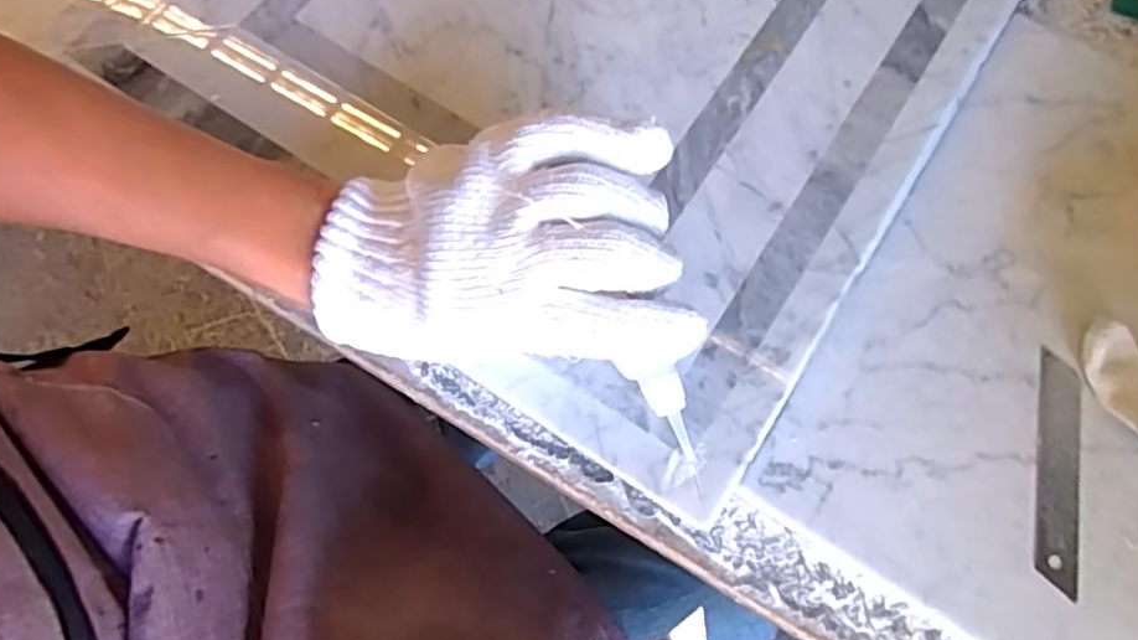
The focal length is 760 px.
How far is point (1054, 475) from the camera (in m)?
0.325
